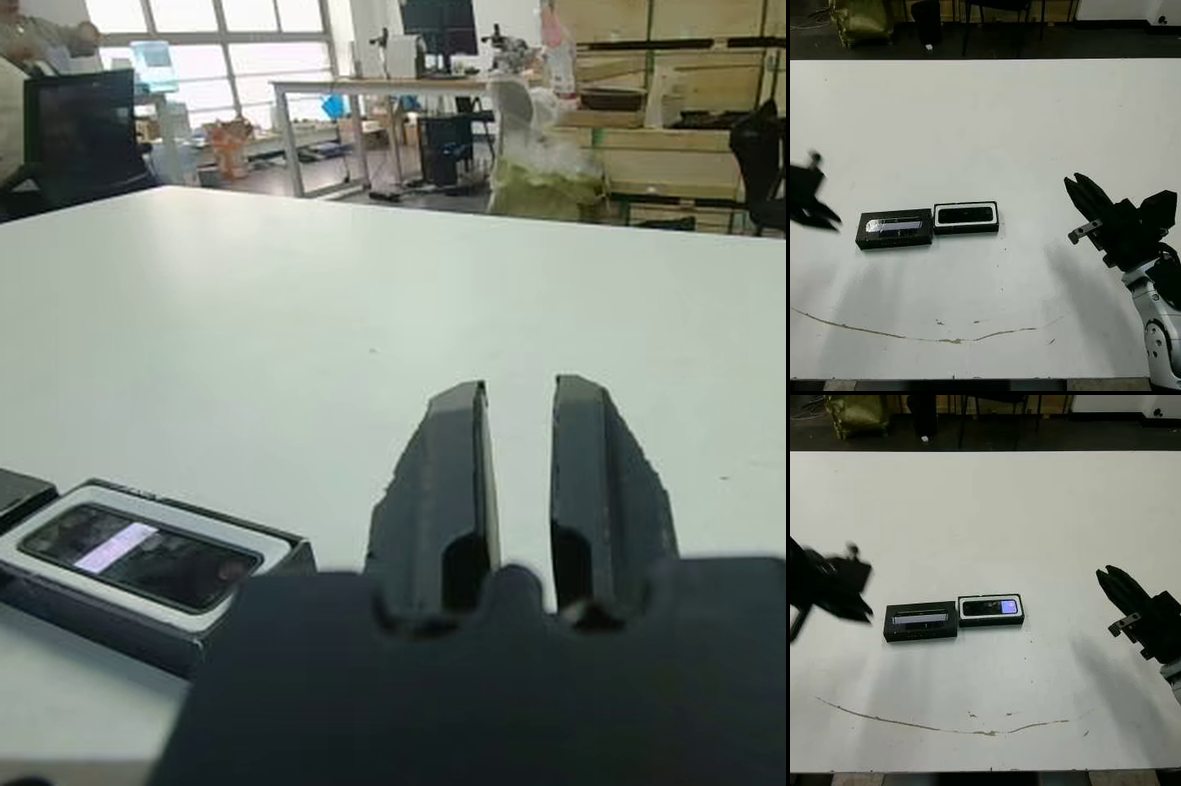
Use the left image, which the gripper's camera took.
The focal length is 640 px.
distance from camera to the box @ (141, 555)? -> 23.6 cm.
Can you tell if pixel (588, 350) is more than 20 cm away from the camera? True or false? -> True.
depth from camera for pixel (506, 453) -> 29.5 cm.
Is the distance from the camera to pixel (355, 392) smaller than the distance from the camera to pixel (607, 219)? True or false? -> True.
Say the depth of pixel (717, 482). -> 25.3 cm.
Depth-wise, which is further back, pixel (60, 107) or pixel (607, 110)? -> Pixel (607, 110).
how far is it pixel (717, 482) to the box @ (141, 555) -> 22.2 cm.
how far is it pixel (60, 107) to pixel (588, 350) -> 246.0 cm.
